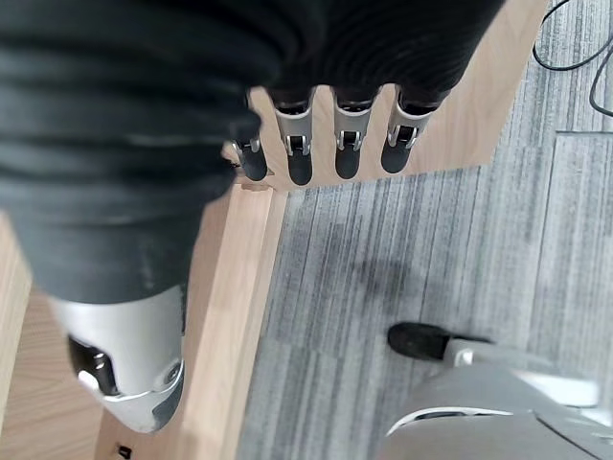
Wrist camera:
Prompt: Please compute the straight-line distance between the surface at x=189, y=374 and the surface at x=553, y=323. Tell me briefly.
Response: About 61.3 centimeters apart.

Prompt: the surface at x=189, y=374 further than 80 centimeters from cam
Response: No.

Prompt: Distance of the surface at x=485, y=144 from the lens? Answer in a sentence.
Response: The depth is 43.1 centimeters.

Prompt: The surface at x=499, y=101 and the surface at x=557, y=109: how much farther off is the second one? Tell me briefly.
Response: Close to 17.6 centimeters.

